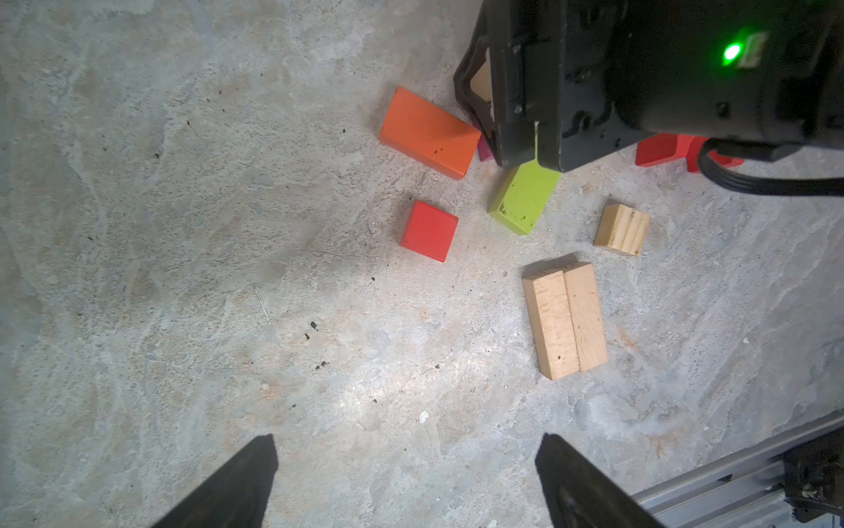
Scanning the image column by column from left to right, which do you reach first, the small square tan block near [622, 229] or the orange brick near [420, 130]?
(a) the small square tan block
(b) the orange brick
(b)

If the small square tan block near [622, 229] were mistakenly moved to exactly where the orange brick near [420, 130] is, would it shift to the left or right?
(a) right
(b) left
(b)

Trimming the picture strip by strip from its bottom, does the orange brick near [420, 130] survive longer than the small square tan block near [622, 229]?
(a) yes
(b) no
(a)

